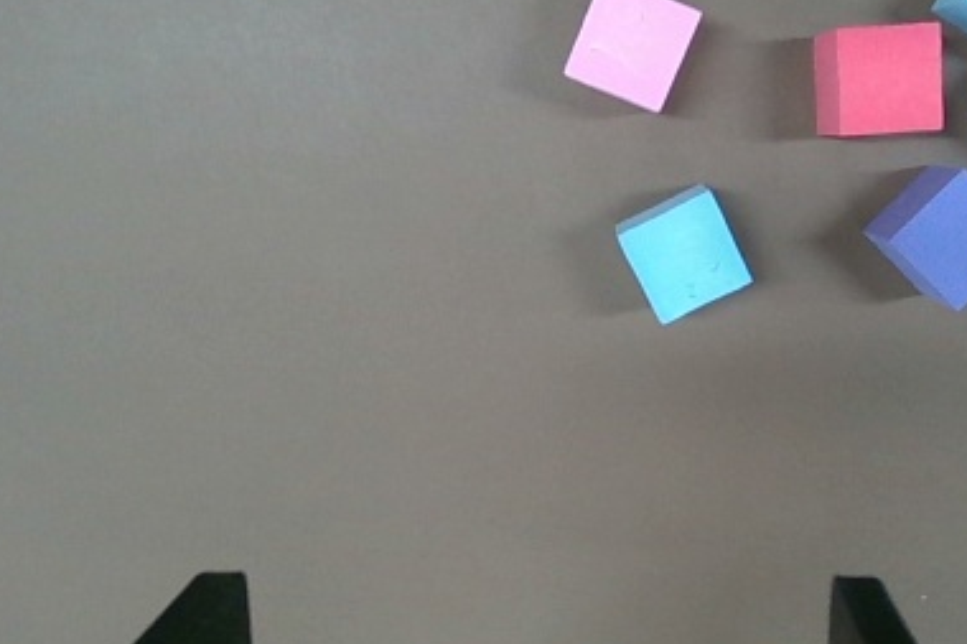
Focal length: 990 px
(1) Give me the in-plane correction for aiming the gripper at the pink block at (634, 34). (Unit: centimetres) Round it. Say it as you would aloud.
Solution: Right three centimetres, up sixteen centimetres
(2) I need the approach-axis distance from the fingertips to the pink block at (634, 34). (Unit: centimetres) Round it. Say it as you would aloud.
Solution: Forty-one centimetres
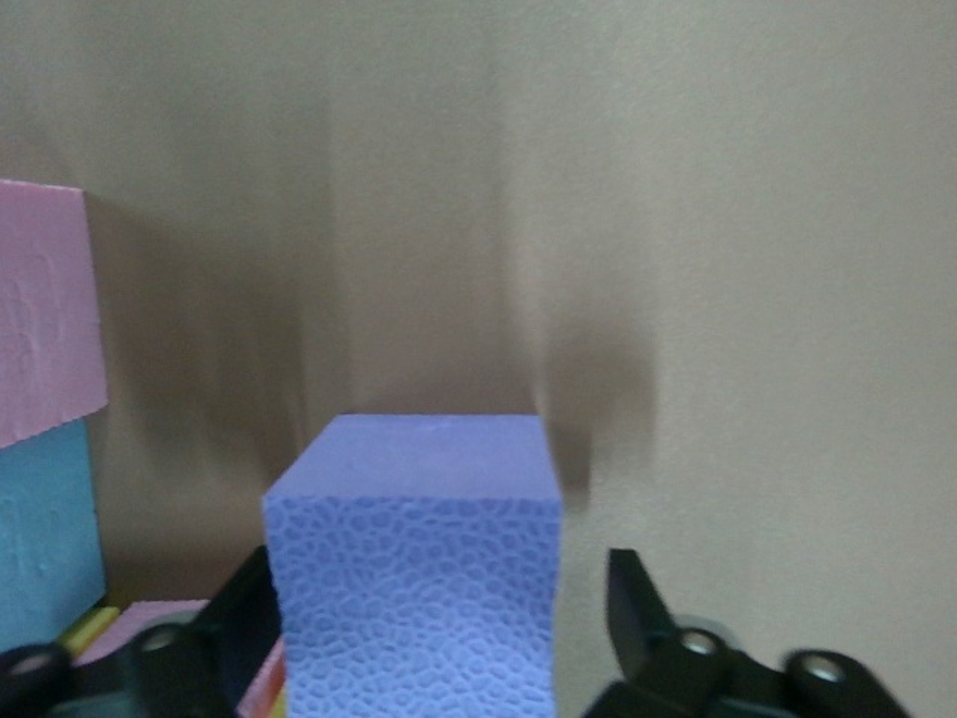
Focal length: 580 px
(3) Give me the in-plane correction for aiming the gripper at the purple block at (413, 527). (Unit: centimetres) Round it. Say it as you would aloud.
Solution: Left zero centimetres, up three centimetres
